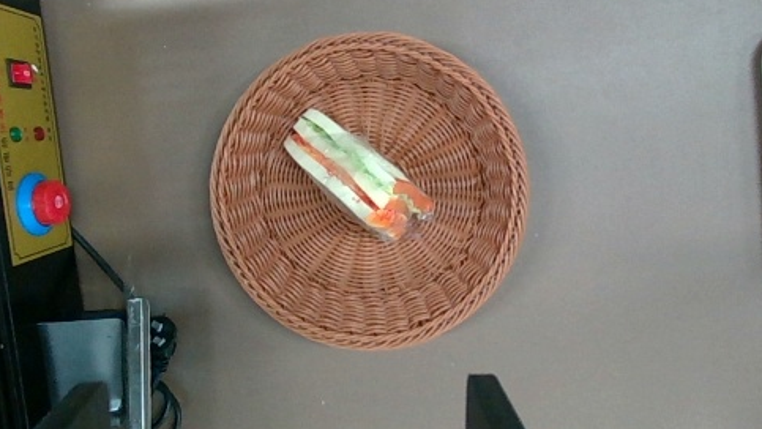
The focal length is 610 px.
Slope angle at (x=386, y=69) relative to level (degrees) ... 58 degrees
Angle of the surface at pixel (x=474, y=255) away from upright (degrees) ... 37 degrees
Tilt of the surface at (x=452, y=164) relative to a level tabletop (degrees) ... 3 degrees
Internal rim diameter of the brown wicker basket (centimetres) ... 27 cm
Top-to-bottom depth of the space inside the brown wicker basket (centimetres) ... 4 cm
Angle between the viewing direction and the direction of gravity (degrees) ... 9 degrees
